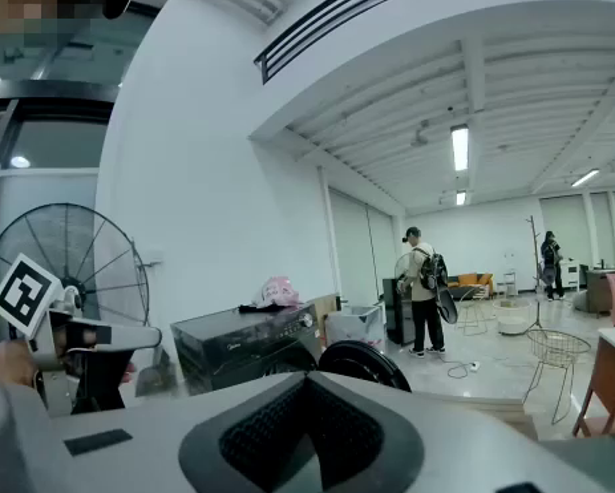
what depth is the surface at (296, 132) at 220.2 cm.
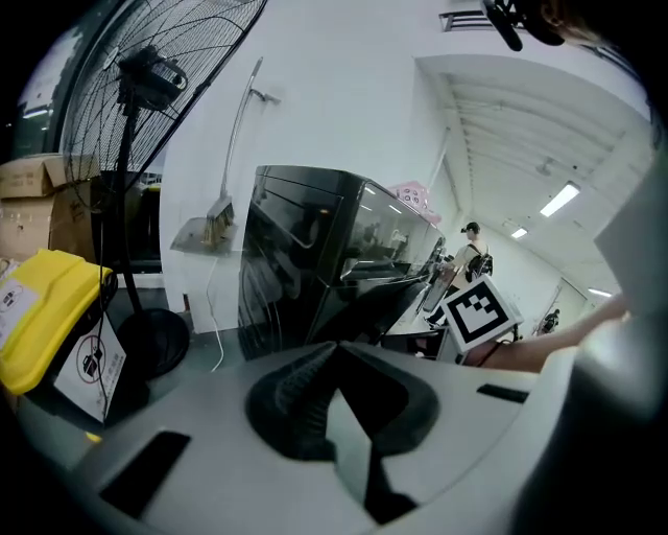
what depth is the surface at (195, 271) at 52.3 cm.
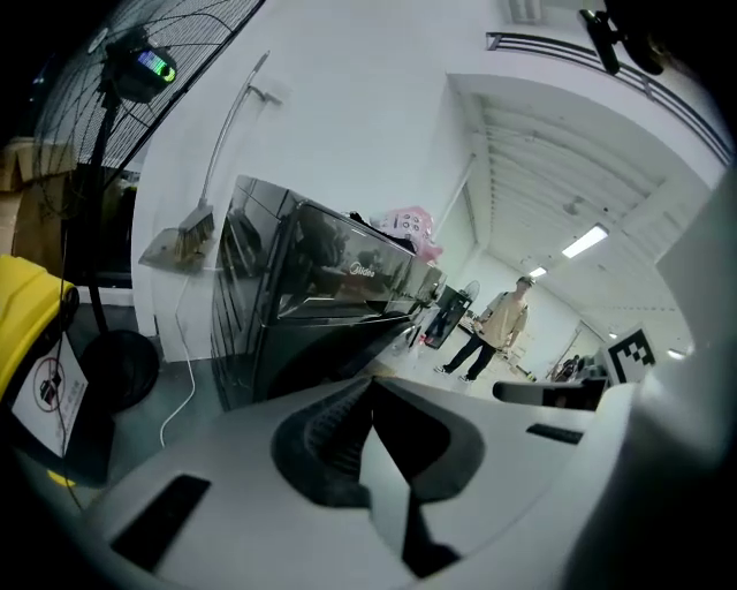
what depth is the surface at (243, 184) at 29.2 cm.
